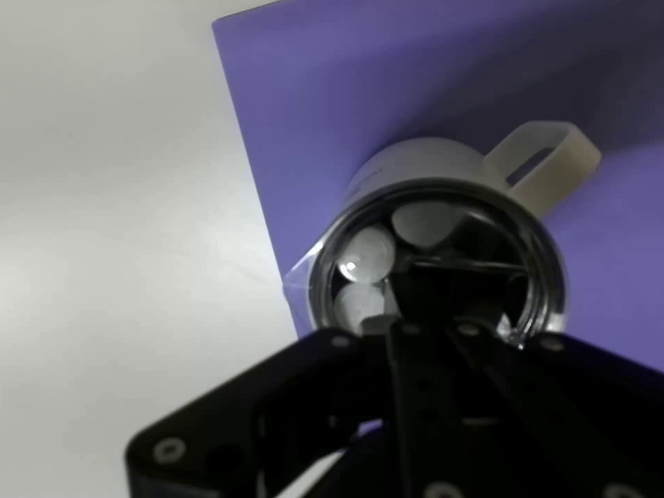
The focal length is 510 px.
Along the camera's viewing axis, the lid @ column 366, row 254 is 18cm out.
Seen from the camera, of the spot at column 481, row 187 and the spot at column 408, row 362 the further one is the spot at column 481, row 187.
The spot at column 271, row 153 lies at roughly 27cm from the camera.
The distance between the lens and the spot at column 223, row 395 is 10cm.
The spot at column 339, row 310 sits 19cm from the camera.
